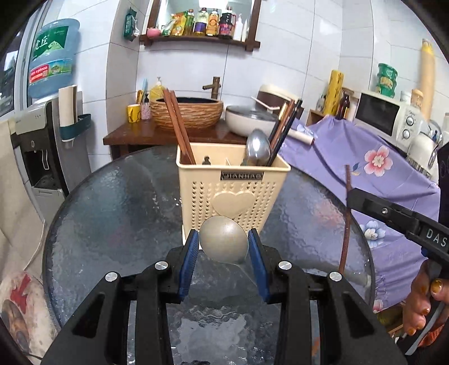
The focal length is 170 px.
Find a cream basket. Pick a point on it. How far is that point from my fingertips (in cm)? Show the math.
Where the fingertips would meet: pixel (224, 233), depth ≈ 13.1 cm
Cream basket: pixel (234, 194), depth ≈ 21.4 cm
Ahead = object depth − fingertip depth = 21.4 − 13.1 = 8.3 cm
Right of the fingertips ≈ 1.3 cm
Down from the fingertips ≈ -2.8 cm
Straight-line distance = √(ahead² + right² + down²) = √(8.3² + 1.3² + (-2.8)²) = 8.9 cm
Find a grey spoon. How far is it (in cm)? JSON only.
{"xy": [224, 243], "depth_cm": 12.5}
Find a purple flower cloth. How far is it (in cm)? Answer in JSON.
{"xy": [365, 168], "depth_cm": 60.7}
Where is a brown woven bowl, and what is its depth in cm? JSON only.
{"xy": [187, 112], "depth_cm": 68.0}
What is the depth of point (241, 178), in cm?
20.1
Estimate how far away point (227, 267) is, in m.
0.252
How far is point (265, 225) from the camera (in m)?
0.339
